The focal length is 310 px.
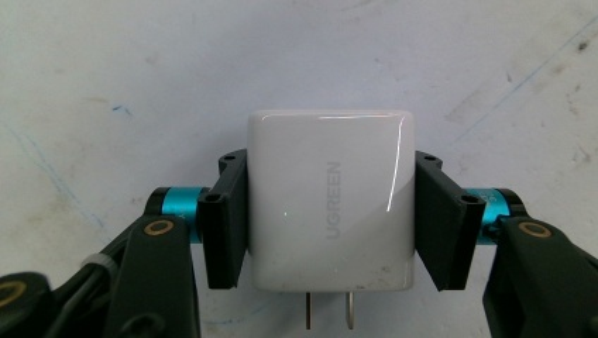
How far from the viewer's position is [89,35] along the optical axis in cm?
11.7

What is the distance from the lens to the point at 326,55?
0.381ft

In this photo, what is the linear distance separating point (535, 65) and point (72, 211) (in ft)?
0.603

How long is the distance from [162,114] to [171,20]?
0.121 feet

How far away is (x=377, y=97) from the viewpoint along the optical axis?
116mm

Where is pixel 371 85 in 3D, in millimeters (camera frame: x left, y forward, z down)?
(-27, 116, -32)

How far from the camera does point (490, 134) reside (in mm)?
115

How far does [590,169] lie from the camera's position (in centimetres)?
11.4

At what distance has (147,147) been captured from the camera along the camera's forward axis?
11.5cm

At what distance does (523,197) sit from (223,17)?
133mm

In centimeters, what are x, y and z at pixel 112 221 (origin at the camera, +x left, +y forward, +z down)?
(7.0, 11.4, 2.0)

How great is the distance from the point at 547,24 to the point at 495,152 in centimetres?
5.3

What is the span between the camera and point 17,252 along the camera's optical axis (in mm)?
114

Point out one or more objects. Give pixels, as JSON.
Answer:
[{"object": "white UGREEN charger block", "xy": [327, 202]}]

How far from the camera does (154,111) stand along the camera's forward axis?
11.6 cm
